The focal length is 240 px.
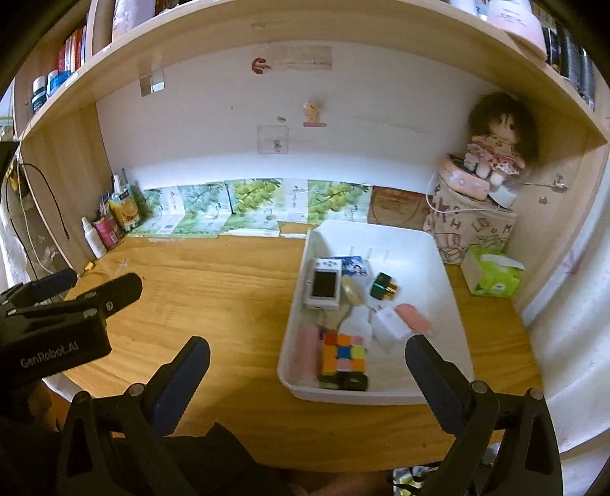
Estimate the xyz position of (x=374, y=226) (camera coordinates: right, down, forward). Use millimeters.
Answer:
(127, -83, 437)

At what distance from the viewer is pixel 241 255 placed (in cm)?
50.4

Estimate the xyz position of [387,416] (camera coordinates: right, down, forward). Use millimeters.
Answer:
(111, 208, 274)

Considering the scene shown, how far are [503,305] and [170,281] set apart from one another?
75.7 centimetres

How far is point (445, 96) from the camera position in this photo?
34.7 cm

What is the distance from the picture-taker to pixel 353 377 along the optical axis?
0.852 feet

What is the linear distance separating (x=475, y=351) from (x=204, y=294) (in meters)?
0.53

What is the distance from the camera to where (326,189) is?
21.83 inches

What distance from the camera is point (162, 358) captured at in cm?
32.2

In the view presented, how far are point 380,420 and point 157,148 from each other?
77.6cm

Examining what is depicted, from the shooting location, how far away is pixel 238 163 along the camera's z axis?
1.706ft

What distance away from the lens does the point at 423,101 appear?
1.213 feet

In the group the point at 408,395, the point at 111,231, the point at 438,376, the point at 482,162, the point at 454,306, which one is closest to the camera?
the point at 438,376

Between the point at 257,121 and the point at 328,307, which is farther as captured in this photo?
the point at 257,121

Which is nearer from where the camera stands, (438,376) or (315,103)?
(438,376)

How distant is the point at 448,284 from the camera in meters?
0.33

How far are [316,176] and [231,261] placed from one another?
0.28m
